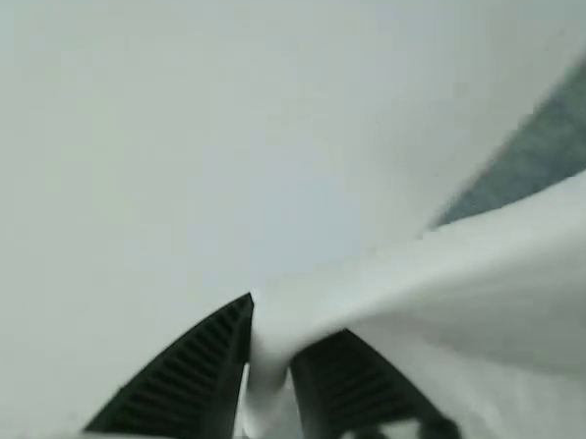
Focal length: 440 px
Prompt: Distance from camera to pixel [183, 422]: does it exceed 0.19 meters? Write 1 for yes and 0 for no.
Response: 0

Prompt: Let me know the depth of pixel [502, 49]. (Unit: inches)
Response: Roughly 10.5 inches.

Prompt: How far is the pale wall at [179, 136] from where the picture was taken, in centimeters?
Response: 27.2 centimeters, roughly.

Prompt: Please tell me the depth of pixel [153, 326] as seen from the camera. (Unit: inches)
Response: About 13.7 inches.

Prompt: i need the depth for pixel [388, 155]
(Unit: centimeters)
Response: 29.7 centimeters from the camera.

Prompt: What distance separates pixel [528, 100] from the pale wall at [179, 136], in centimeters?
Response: ~22.4 centimeters

